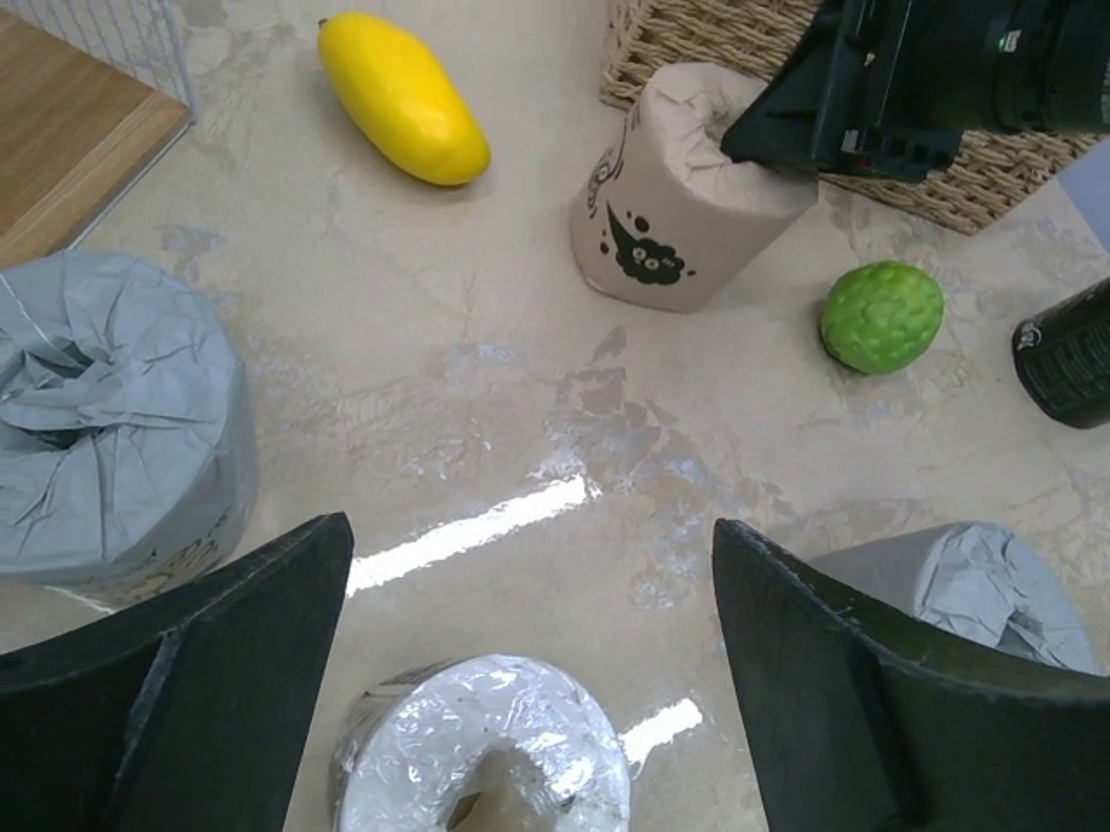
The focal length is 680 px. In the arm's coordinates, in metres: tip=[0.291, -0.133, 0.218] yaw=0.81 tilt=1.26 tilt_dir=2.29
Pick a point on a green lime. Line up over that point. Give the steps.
Green lime: at (885, 311)
Going straight down, the gripper lands at: (425, 632)
Offset right in the picture ≈ 0.264 m
Offset up in the picture ≈ 0.196 m
Picture right, in the arm's axes = (cos(yaw), sin(yaw)) = (cos(0.81), sin(0.81)) = (0.689, 0.724)
Picture up, in the arm's axes = (-sin(yaw), cos(yaw)) = (-0.724, 0.689)
Move = offset right · picture right + offset up · picture up = 0.264 · (0.689, 0.724) + 0.196 · (-0.724, 0.689) = (0.040, 0.326) m
Target = tip + move = (0.291, -0.133) + (0.040, 0.326) = (0.331, 0.193) m
Distance to move = √(0.040² + 0.326²) = 0.328 m
Already lined up (within 0.02 m)? 0.328 ≥ 0.02, so no
